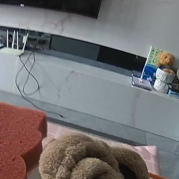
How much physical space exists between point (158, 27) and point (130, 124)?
2.547 ft

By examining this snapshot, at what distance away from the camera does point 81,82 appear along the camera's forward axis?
1.576m

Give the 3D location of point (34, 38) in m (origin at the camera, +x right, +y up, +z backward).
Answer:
(-0.451, 0.430, -1.780)

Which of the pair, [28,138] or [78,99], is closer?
[28,138]

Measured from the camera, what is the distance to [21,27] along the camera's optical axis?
1.804m

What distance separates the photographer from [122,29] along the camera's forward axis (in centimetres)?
166.6

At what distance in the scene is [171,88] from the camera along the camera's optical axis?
158.9 cm

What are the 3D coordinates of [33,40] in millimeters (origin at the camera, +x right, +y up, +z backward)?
(-461, 416, -1780)

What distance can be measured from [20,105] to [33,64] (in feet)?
1.021

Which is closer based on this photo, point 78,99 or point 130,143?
point 130,143

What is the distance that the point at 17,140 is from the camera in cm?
18.6

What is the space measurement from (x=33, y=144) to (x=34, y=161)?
15 millimetres

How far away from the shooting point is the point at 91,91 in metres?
1.584

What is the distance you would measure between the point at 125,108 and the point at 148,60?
0.432m

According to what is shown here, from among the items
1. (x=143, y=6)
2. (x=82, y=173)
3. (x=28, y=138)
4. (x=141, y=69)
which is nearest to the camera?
(x=82, y=173)

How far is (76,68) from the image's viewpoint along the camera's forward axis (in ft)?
5.306

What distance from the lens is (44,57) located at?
170.9 centimetres
